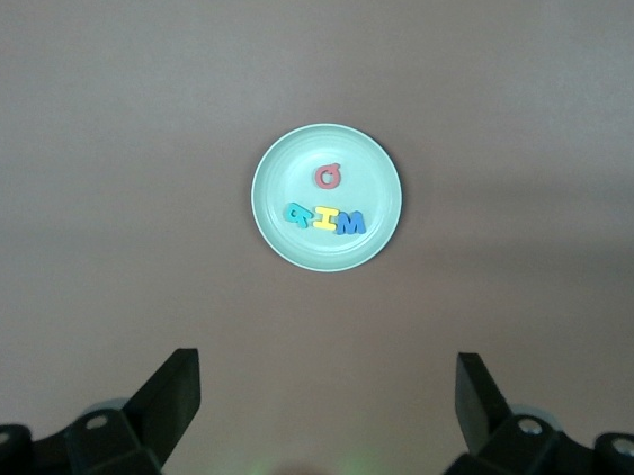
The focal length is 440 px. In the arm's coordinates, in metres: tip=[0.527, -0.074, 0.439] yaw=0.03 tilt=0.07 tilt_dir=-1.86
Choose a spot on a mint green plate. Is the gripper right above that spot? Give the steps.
Mint green plate: pixel (368, 190)
Where the gripper would land: (355, 205)
Gap right in the picture ≈ 0.018 m
Gap up in the picture ≈ 0.020 m
Picture right, in the arm's axes = (cos(yaw), sin(yaw)) = (cos(0.03), sin(0.03)) = (1.000, 0.030)
Picture up, in the arm's axes = (-sin(yaw), cos(yaw)) = (-0.030, 1.000)
Move = gap right * picture right + gap up * picture up = 0.018 * (1.000, 0.030) + 0.020 * (-0.030, 1.000) = (0.017, 0.021) m
Goal = tip + move = (0.527, -0.074) + (0.017, 0.021) = (0.544, -0.053) m
Distance to move = sqrt(0.017^2 + 0.021^2) = 0.027 m
Lined up (within 0.02 m)? 0.027 >= 0.02, so no
